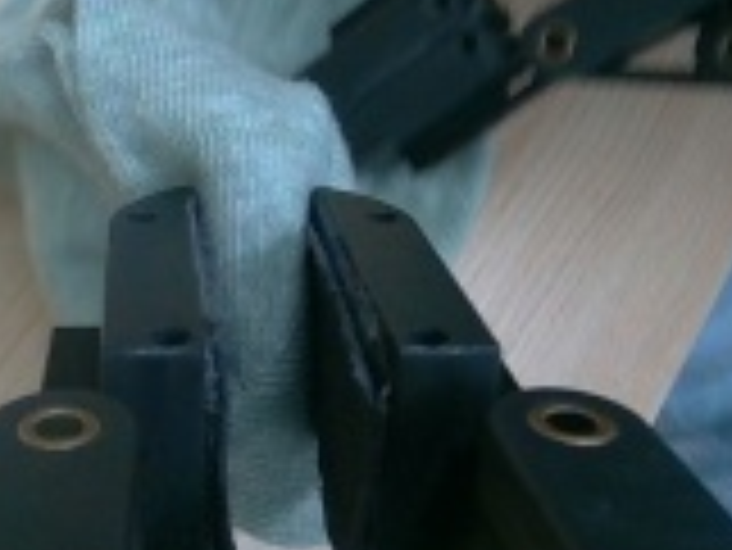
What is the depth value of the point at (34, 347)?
Looks like 0.151 m.
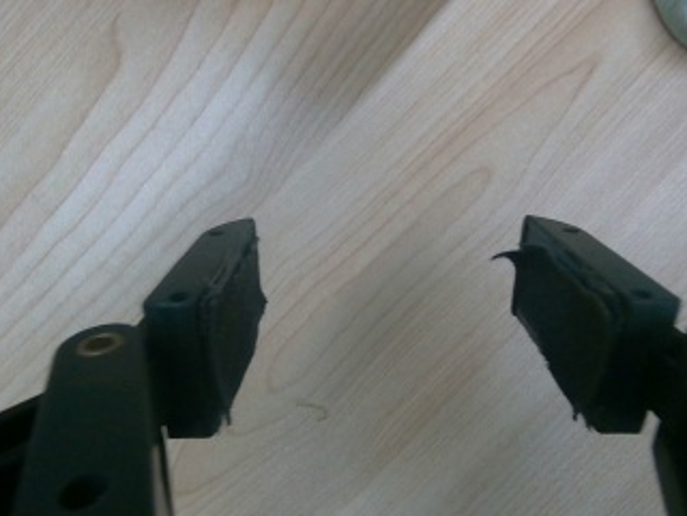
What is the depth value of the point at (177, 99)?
Looks like 0.159 m.
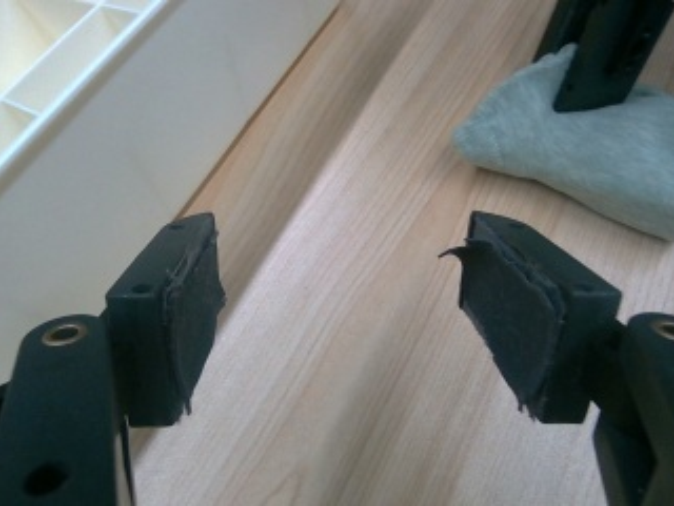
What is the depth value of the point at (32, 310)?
Looks like 0.131 m.
